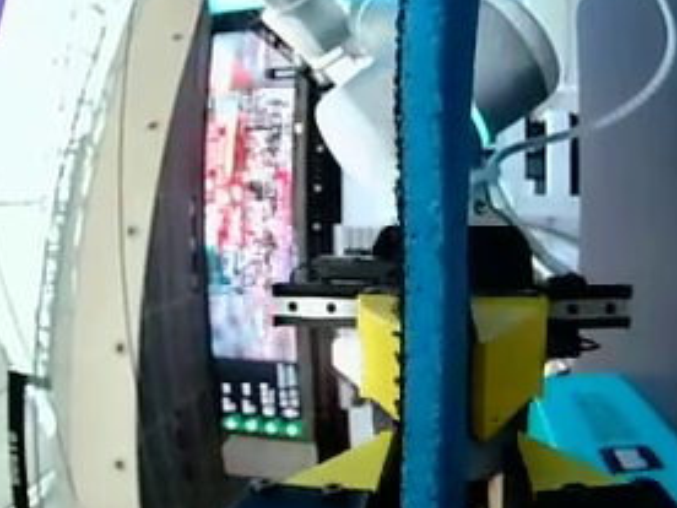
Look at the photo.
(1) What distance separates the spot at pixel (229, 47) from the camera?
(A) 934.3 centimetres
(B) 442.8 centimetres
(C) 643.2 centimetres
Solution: C
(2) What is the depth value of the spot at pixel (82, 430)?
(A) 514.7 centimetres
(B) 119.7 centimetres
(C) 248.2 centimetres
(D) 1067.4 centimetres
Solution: A
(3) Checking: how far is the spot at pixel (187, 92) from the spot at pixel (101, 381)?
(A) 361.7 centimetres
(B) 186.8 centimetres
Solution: A
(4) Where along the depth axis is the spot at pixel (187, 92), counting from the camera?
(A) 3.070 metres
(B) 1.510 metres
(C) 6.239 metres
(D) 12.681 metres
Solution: C
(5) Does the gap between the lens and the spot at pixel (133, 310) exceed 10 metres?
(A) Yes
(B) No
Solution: B
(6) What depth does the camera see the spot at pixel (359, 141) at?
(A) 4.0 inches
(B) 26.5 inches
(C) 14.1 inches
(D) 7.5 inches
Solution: C
